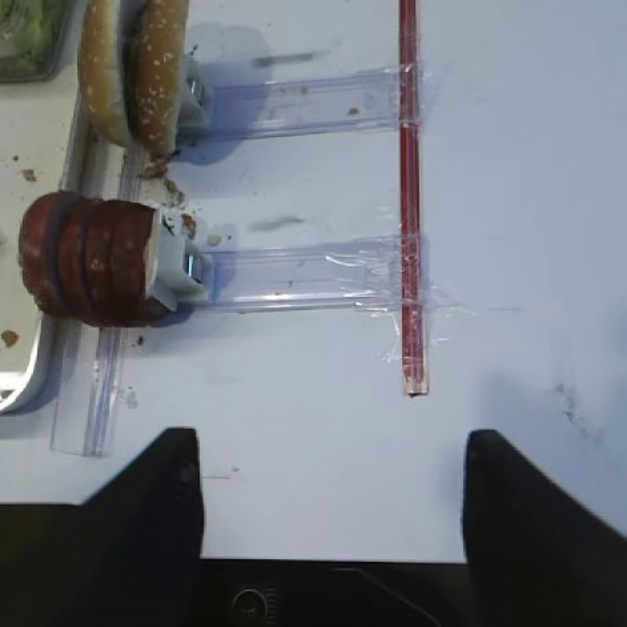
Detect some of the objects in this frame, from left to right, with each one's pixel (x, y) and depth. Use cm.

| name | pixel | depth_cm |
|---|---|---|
| sesame burger bun | [108, 24] | 30.4 |
| sesame burger bun | [160, 73] | 31.2 |
| clear plastic rail | [358, 273] | 34.4 |
| clear plastic rail | [365, 100] | 37.7 |
| red plastic strip | [413, 310] | 33.2 |

